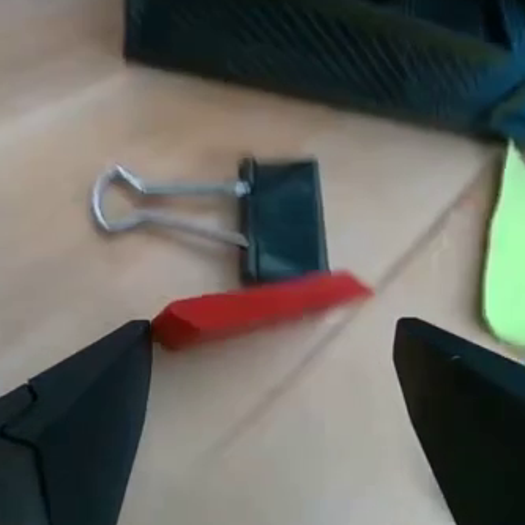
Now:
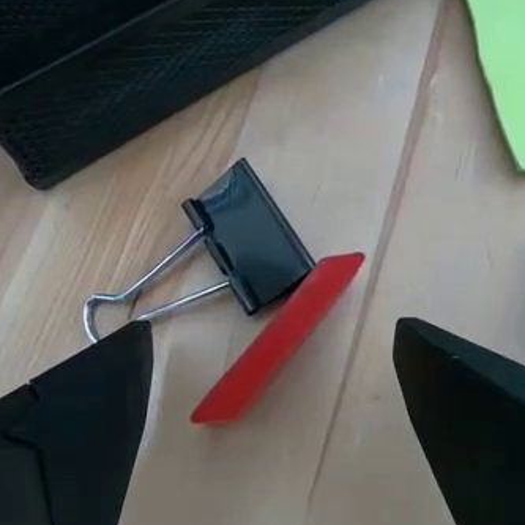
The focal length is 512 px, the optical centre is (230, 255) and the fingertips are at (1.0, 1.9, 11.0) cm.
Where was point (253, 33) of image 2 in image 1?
[366, 82]
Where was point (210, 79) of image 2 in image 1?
[313, 88]
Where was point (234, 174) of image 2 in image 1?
[297, 167]
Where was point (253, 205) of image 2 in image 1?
[300, 200]
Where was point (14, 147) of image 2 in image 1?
[136, 10]
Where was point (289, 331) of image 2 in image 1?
[273, 308]
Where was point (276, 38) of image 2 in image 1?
[374, 98]
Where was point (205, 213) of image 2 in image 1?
[257, 178]
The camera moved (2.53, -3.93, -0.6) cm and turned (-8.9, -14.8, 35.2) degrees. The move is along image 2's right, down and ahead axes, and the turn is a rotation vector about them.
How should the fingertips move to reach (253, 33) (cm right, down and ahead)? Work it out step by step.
In image 1: (366, 82)
Lens distortion: small
Corrected for the turn = (366, 82) rotated by (8.9, 14.8, -35.2) degrees = (351, -126)
Parallax in y = -126 − 33 = -159 px
Pixels from centre = -126 − 255 = -381 px
Depth = (focal length × move down − pixels from centre × move ahead) ÷ parallax = (512 × (-3.93) − (-381) × (-0.6)) ÷ (-159) = (-2012.16 − 228.6) ÷ (-159) = -2240.76 ÷ (-159) = 14.1 cm
Right of the camera = (x − centre x) × depth ÷ focal length = (253 − 230) × 14.1 ÷ 512 = 0.6 cm
Down from the camera = (y − centre y) × depth ÷ focal length = (33 − 255) × 14.1 ÷ 512 = -6.1 cm
Offset = (right, down, depth) − fingertips = (0.6, -6.1, 14.1) − (1.0, 1.9, 11.0) = (-0.4, -8.0, 3.1) cm
Between the fingers? no
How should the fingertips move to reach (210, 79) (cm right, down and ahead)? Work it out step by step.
In image 1: (313, 88)
Lens distortion: small
Corrected for the turn = (313, 88) rotated by (8.9, 14.8, -35.2) degrees = (304, -75)
Parallax in y = -75 − 79 = -154 px
Pixels from centre = -75 − 255 = -330 px
Depth = (focal length × move down − pixels from centre × move ahead) ÷ parallax = (512 × (-3.93) − (-330) × (-0.6)) ÷ (-154) = (-2012.16 − 198) ÷ (-154) = -2210.16 ÷ (-154) = 14.4 cm
Right of the camera = (x − centre x) × depth ÷ focal length = (210 − 230) × 14.4 ÷ 512 = -0.6 cm
Down from the camera = (y − centre y) × depth ÷ focal length = (79 − 255) × 14.4 ÷ 512 = -5.0 cm
Offset = (right, down, depth) − fingertips = (-0.6, -5.0, 14.4) − (1.0, 1.9, 11.0) = (-1.6, -6.9, 3.4) cm
Between the fingers? no
